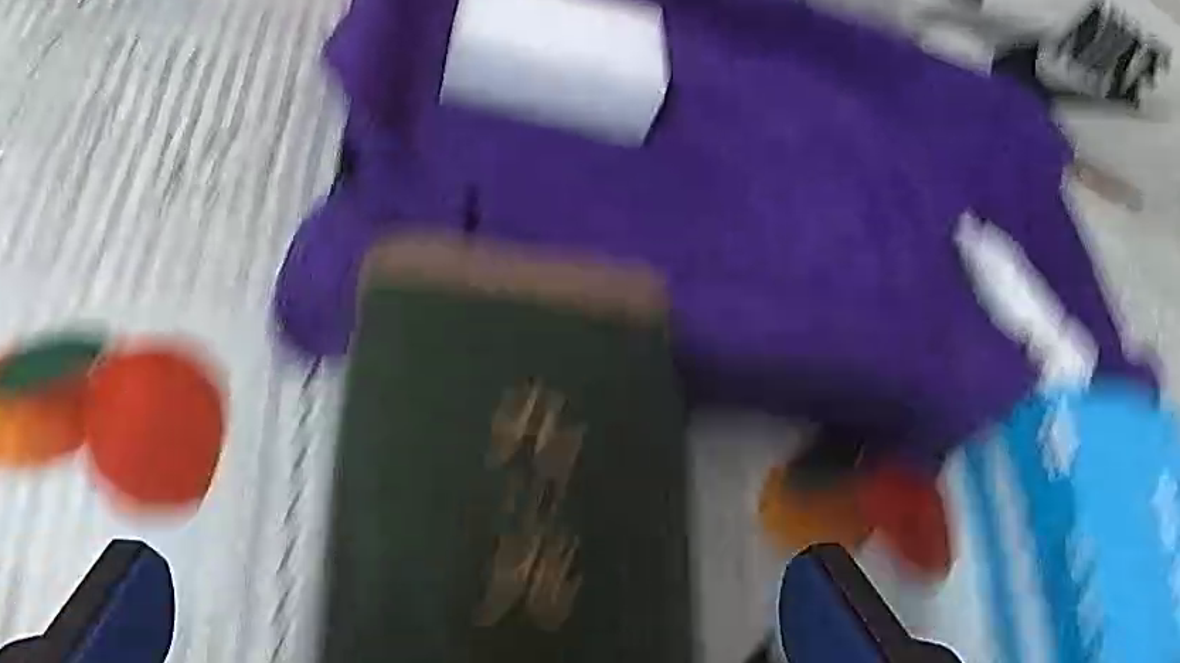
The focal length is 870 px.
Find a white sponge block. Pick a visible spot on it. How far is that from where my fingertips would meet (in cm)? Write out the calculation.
Where the fingertips would meet: at (475, 545), depth ≈ 13.1 cm
White sponge block: at (558, 53), depth ≈ 30.5 cm
Forward = object depth − fingertip depth = 30.5 − 13.1 = 17.4 cm
Right of the fingertips ≈ 3.0 cm
Down from the fingertips ≈ -13.1 cm
Distance = √(forward² + right² + down²) = √(17.4² + 3.0² + (-13.1)²) = 22.0 cm
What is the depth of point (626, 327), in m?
0.206
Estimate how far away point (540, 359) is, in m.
0.196
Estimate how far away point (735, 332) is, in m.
0.247
